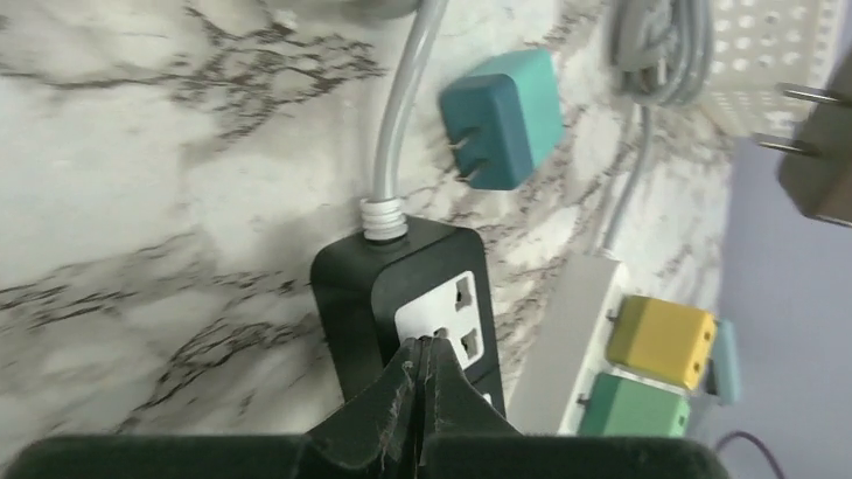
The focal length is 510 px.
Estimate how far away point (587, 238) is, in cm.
31.1
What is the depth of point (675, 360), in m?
0.25
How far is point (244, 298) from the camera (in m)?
0.14
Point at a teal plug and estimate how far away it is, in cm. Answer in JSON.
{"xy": [500, 104], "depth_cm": 17.7}
